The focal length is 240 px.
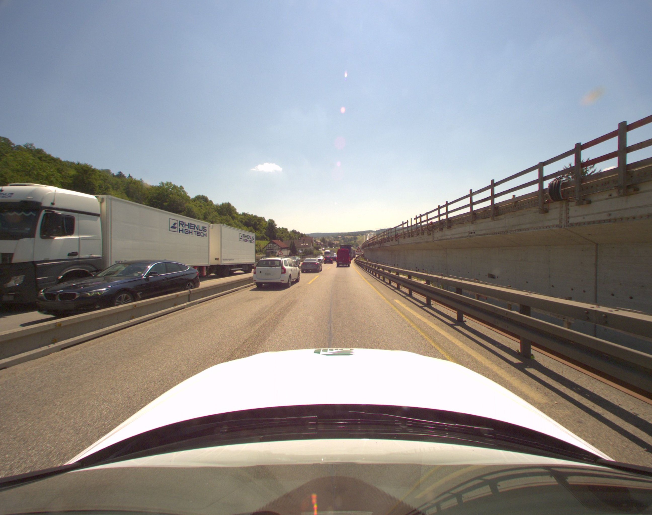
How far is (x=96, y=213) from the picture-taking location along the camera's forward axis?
9.08 metres

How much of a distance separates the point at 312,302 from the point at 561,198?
27.2ft

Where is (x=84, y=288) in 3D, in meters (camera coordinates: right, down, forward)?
(-7.11, 0.92, 7.05)

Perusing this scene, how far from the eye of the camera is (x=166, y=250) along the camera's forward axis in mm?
12661

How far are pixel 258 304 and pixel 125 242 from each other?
7005mm

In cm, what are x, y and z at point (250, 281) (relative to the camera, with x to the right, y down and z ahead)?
(-433, 138, 1324)

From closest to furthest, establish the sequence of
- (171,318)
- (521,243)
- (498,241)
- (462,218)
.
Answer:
(171,318)
(521,243)
(498,241)
(462,218)

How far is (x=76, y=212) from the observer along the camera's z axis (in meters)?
8.43

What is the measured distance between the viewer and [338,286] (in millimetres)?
12709

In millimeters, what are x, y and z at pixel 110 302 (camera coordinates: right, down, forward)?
(-6351, 1319, 7038)

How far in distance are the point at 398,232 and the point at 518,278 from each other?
16.5m

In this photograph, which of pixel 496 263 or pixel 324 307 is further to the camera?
pixel 496 263

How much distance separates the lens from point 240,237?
21.9m

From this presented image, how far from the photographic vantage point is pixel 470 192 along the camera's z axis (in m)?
12.1

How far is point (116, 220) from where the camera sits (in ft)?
32.4

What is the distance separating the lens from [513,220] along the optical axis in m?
9.64

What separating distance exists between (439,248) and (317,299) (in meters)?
13.4

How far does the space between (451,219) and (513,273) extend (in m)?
4.72

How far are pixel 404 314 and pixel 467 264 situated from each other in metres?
10.9

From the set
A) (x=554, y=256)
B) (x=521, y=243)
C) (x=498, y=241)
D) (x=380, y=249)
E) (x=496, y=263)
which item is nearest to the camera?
(x=554, y=256)

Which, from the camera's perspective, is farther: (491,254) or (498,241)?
(491,254)

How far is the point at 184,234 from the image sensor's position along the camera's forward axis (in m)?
14.1

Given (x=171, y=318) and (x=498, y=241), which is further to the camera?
(x=498, y=241)
